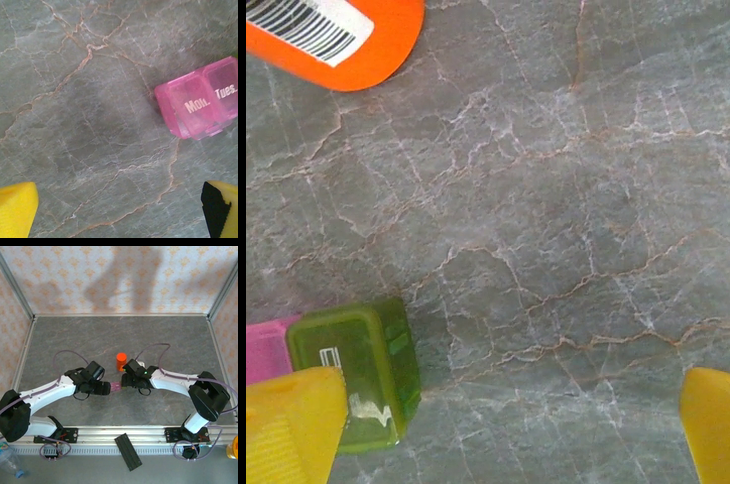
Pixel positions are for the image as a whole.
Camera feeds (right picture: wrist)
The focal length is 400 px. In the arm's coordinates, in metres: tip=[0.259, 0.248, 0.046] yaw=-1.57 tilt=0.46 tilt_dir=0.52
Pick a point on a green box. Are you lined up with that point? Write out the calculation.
Green box: pixel (358, 363)
Spot straight below the gripper: (536, 346)
Error right in the picture ≈ -0.045 m
Error up in the picture ≈ 0.000 m
Picture right, in the arm's axes = (cos(yaw), sin(yaw)) = (cos(-1.57), sin(-1.57)) = (0.001, -1.000)
Picture up, in the arm's axes = (-sin(yaw), cos(yaw)) = (1.000, 0.001)
Move = error right × picture right + error up × picture up = -0.045 × (0.001, -1.000) + 0.000 × (1.000, 0.001) = (0.000, 0.045) m
Target = tip + move = (0.259, 0.248) + (0.000, 0.045) = (0.259, 0.293) m
Distance to move = √(0.000² + 0.045²) = 0.045 m
Lined up (within 0.02 m)? 0.045 ≥ 0.02, so no
